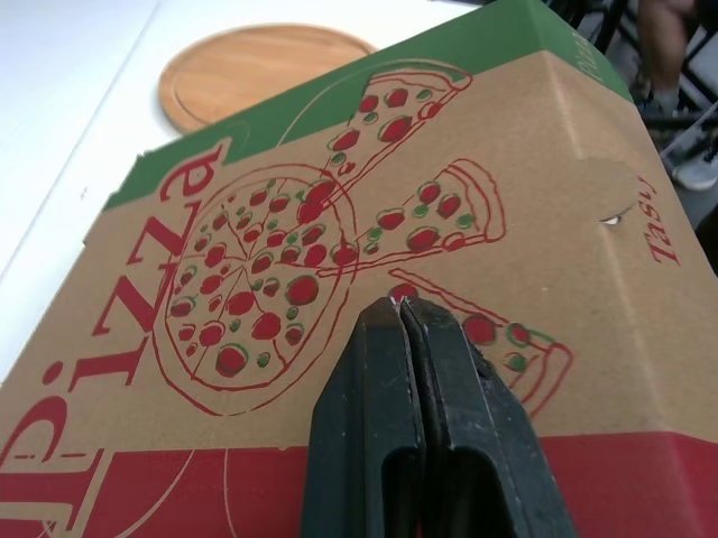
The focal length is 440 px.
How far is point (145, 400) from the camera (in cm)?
13.2
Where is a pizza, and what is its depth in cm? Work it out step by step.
Location: (248, 303)
Endpoints: (205, 410), (306, 165)
Apparent size = √((306 − 205)² + (410 − 165)²) = 265 px
Actual size ≈ 8.6 cm
Depth = focal length × actual size / apparent size = 440 × 8.6 / 265 = 14.3 cm
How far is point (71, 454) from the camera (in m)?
0.13
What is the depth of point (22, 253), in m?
0.27
